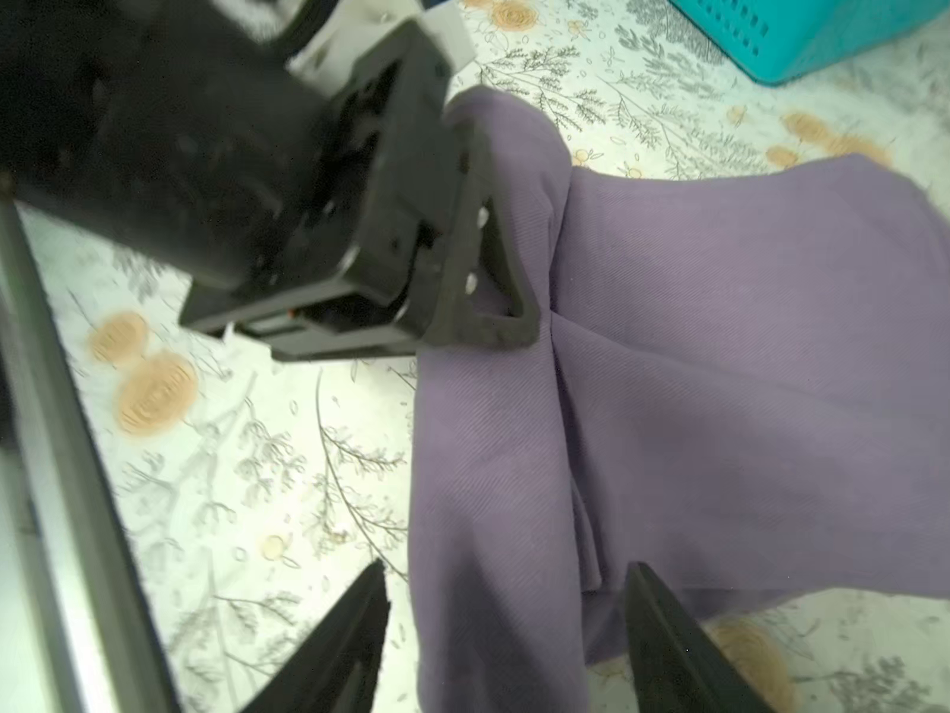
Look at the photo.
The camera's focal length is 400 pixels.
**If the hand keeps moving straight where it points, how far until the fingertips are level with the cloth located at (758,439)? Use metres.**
0.080 metres

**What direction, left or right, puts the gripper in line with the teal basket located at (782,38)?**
right

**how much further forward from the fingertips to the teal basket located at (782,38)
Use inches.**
10.6 inches

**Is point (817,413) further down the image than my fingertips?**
no

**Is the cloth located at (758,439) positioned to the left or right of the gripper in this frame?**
right

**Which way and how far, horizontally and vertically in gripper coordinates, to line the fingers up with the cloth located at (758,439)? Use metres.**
right 0.110 metres and down 0.021 metres

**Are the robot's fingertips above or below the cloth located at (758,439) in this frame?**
below

